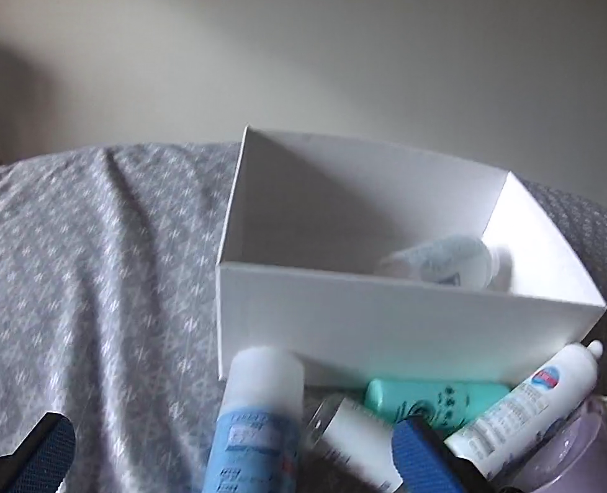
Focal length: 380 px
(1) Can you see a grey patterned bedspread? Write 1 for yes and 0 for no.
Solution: 1
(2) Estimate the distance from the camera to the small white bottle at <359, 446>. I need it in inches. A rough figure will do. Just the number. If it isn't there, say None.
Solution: 8
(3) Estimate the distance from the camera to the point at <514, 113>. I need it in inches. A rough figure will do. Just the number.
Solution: 50
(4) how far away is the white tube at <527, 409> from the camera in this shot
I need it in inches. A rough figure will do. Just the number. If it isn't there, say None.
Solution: 8
